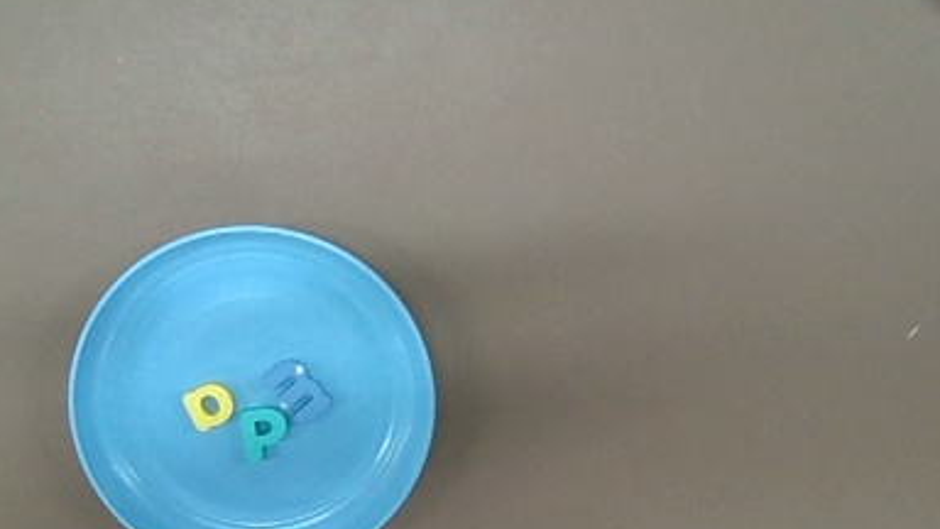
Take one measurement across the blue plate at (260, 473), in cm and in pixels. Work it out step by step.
Real size ≈ 19.9 cm
Edges: (69, 400), (434, 400)
Apparent size = 434 - 69 = 365 px
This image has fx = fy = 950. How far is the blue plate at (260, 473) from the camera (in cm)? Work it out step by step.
Depth = focal length * real size / apparent size = 950 * 19.9 / 365 = 51.8 cm
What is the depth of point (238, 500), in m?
0.544
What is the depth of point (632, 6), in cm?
51.5
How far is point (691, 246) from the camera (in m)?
0.542
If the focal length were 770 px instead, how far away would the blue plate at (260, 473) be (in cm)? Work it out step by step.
Depth = focal length * real size / apparent size = 770 * 19.9 / 365 = 42.0 cm
